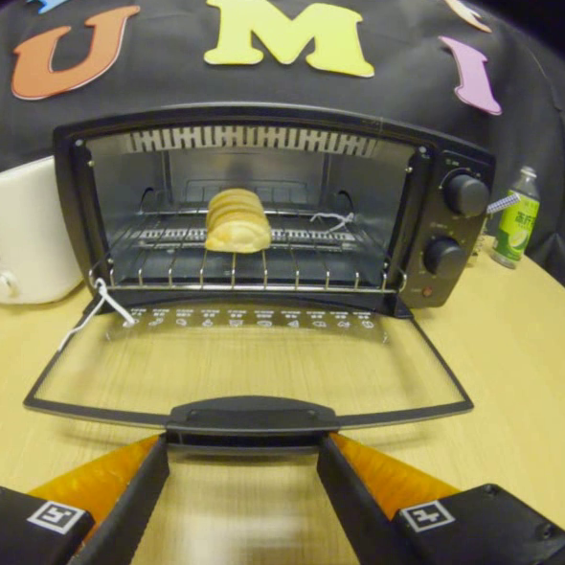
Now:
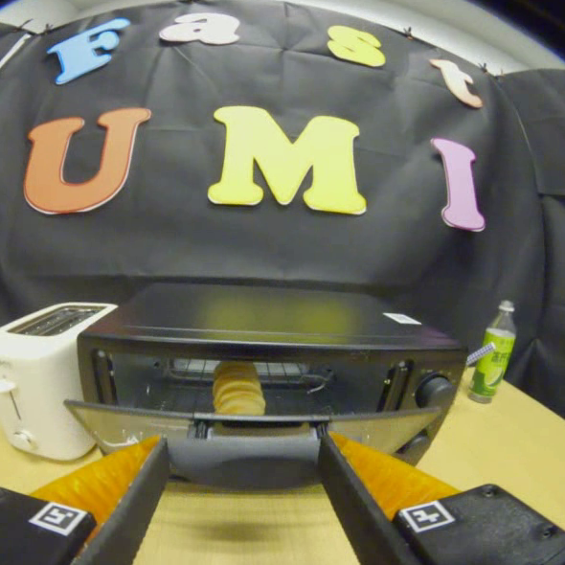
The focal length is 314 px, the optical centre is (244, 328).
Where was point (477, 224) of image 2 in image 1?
[493, 108]
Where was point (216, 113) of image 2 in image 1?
[209, 0]
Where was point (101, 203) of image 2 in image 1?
[92, 78]
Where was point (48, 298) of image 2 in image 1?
hidden
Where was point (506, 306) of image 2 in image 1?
[527, 171]
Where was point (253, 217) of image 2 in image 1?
[253, 75]
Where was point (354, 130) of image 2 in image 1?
[357, 17]
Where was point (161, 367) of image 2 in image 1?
[153, 197]
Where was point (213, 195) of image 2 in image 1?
[209, 58]
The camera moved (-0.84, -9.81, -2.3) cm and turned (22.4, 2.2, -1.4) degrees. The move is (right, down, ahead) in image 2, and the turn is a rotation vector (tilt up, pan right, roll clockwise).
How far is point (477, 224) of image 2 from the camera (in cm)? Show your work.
Match in image 1: (493, 108)
Lens distortion: too large to triangulate
Estimated depth ≈ 59.5 cm
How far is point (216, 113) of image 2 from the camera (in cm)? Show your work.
Match in image 1: (209, 0)
Lens distortion: too large to triangulate
Estimated depth ≈ 55.7 cm
